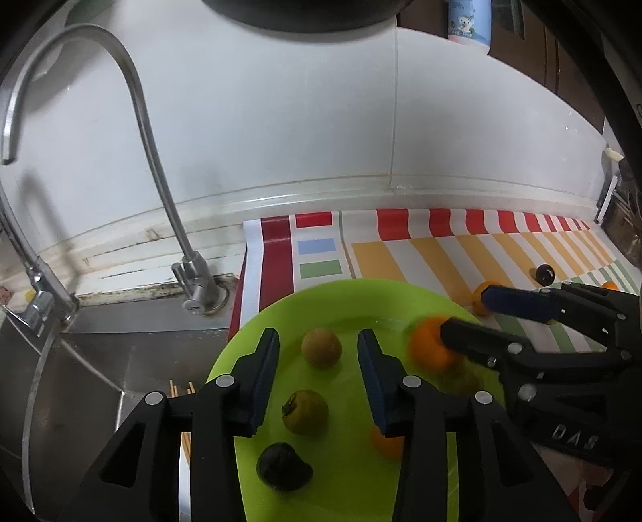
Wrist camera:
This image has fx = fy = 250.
Since the curved faucet won't move, the dark fruit near <283, 466> must go to the left in the image to meet it.
The lime-green plate near <281, 321> lies, in relation to the small orange fruit near <385, 442>, on the left side of it in the image.
Left/right direction to push the curved faucet to the round brown fruit near <321, 347>: right.
the depth move for the dark fruit near <283, 466> to reach the lime-green plate near <281, 321>, relative to the camera, is farther
In terms of distance from the viewer, the dark fruit near <283, 466> is, compared with the round brown fruit near <321, 347>, closer.
the depth move for the dark fruit near <283, 466> to reach the curved faucet, relative to the camera, is farther
